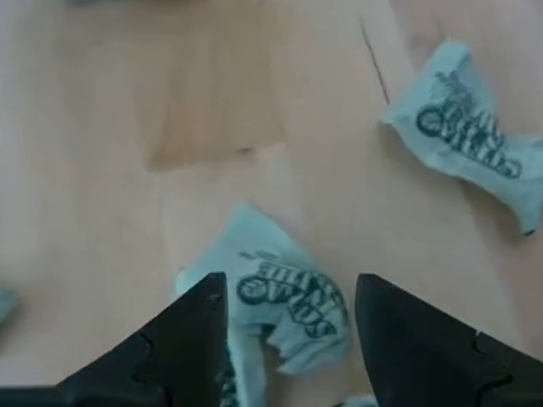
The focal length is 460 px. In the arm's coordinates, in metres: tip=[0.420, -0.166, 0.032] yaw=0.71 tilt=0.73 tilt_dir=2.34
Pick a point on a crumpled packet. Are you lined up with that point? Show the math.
Crumpled packet: at (283, 291)
Where the gripper would land if lowered vertically: (293, 298)
Gap right in the image: about -0.003 m
Gap up in the image: about 0.001 m
Image right, in the arm's axes = (cos(yaw), sin(yaw)) = (cos(0.71), sin(0.71)) = (0.758, 0.652)
Image up, in the arm's axes = (-sin(yaw), cos(yaw)) = (-0.652, 0.758)
Move = gap right * image right + gap up * image up = -0.003 * (0.758, 0.652) + 0.001 * (-0.652, 0.758) = (-0.003, -0.001) m
New position = tip + move = (0.420, -0.166) + (-0.003, -0.001) = (0.417, -0.167) m
Length of the move = sqrt((-0.003)^2 + (-0.001)^2) = 0.003 m
Lined up (within 0.02 m)? 0.003 < 0.02, so yes
